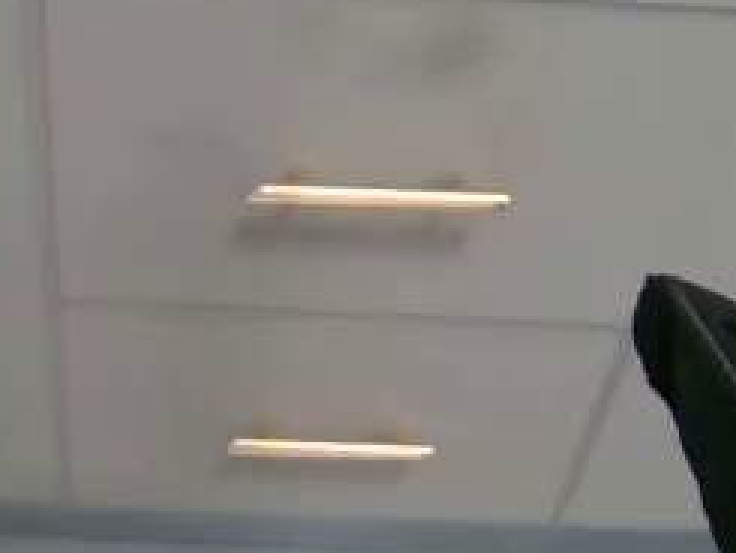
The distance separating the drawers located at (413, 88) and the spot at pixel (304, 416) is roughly 0.281 m.
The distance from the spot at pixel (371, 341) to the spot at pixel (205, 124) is 0.212 m.
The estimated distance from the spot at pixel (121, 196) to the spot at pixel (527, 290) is 0.287 m.
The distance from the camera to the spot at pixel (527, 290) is 0.708 m.
